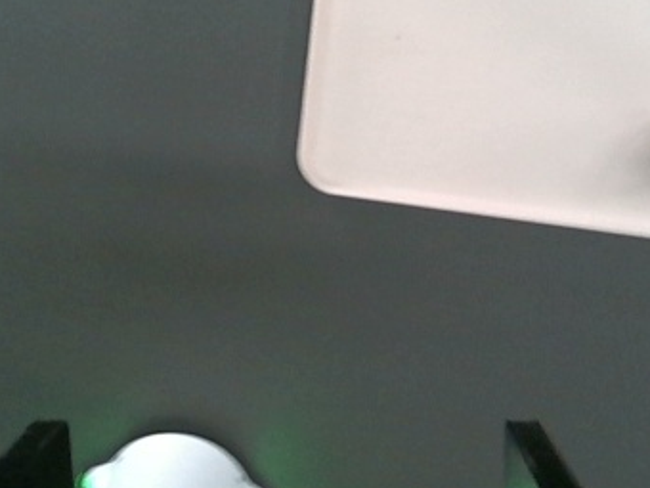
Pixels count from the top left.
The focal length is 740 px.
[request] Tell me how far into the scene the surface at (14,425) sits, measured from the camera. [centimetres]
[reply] 74.6 centimetres
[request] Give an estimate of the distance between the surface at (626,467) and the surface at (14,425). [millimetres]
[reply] 600 millimetres
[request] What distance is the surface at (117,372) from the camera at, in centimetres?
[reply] 71.5 centimetres
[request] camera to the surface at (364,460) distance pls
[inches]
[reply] 29.1 inches
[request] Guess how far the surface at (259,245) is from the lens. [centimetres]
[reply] 65.7 centimetres
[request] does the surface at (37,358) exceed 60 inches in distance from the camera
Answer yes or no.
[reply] no
